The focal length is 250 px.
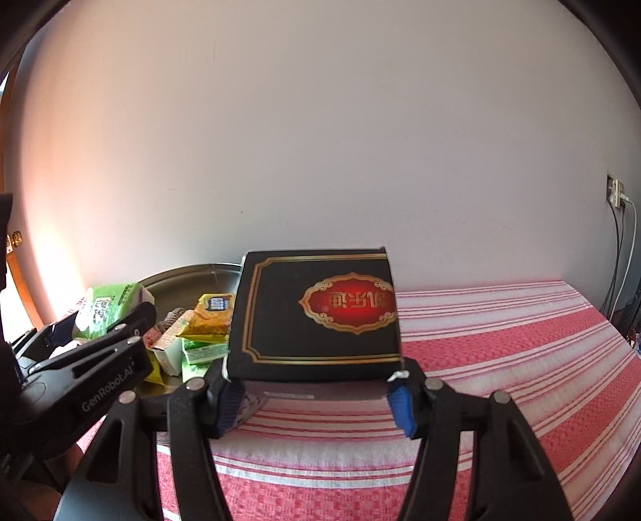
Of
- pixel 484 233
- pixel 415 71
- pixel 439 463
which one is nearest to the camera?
pixel 439 463

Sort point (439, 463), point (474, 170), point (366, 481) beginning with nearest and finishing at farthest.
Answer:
point (439, 463) → point (366, 481) → point (474, 170)

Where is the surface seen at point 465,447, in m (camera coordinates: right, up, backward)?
(0.122, -0.141, -0.133)

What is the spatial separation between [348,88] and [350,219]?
0.620ft

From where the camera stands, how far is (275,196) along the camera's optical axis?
0.330 metres

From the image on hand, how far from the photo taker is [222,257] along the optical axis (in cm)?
37.2

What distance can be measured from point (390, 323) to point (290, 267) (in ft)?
0.143

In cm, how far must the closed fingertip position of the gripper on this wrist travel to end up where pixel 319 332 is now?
5.3

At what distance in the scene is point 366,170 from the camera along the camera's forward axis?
1.020 ft

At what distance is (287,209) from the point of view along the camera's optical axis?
0.339 meters

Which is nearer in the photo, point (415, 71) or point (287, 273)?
point (287, 273)

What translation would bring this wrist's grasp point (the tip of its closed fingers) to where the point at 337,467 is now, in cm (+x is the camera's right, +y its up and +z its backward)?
(1.6, -10.8, -1.1)

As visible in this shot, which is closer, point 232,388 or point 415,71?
point 232,388

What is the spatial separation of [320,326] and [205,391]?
4.6cm

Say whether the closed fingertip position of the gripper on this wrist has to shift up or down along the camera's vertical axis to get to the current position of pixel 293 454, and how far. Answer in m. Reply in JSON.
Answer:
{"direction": "down", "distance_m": 0.104}

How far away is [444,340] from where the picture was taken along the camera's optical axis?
262 millimetres

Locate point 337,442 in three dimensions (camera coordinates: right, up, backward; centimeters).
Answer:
(1.8, -13.4, -16.2)

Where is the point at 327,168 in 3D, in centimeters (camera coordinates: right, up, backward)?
(1.8, 13.9, -31.2)

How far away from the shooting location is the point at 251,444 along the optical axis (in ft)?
0.523

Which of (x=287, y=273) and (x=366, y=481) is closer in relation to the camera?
(x=287, y=273)

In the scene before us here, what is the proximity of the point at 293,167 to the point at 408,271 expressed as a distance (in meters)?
0.234

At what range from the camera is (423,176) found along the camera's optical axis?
1.015 feet

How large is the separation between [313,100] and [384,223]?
0.659 feet

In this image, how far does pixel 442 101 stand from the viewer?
0.255m

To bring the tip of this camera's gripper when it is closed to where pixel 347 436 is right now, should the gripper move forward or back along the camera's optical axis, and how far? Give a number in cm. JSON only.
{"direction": "forward", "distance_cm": 3.7}

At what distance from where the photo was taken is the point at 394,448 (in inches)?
5.92

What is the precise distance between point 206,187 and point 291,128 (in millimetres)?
149
